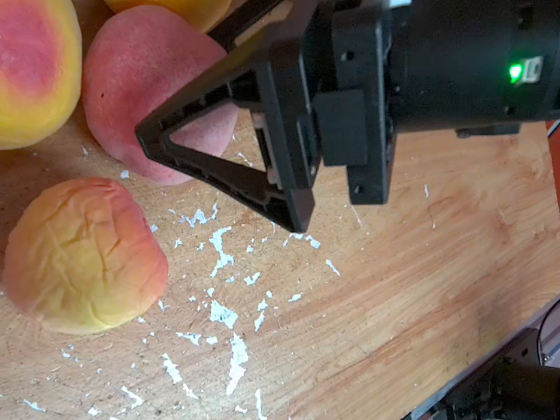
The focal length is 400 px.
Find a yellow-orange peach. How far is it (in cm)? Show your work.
Position in the image: (85, 260)
Edges: (8, 295), (148, 224)
Span in pixels = √((148 − 8)² + (295 − 224)²) = 157 px
True span ≈ 6.7 cm
Distance = focal length × true span / span in pixels = 400 × 6.7 / 157 = 17.1 cm
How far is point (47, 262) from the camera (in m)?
0.16
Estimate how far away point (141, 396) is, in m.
0.24
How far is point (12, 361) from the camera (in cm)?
20.8
